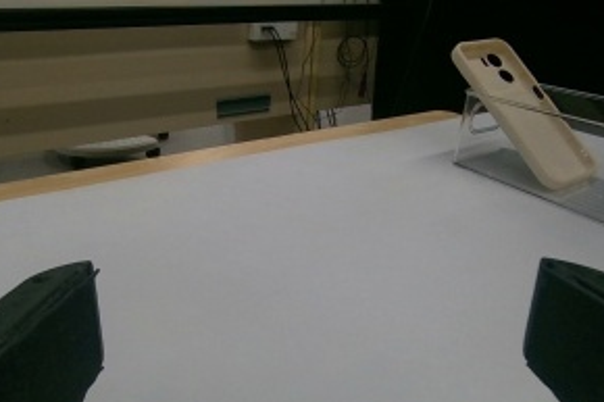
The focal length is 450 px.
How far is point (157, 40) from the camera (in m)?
1.349
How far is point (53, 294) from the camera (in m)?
0.078
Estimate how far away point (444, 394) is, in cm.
20.6
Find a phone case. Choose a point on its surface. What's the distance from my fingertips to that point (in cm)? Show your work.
Where the fingertips would meet: at (303, 280), depth ~ 11.4 cm
Phone case: at (557, 157), depth ~ 40.8 cm
Forward = object depth - fingertip depth = 40.8 - 11.4 = 29.4 cm
Right of the fingertips ~ 25.6 cm
Down from the fingertips ~ -9.2 cm
Distance = sqrt(forward**2 + right**2 + down**2) = sqrt(29.4**2 + 25.6**2 + (-9.2)**2) = 40.1 cm
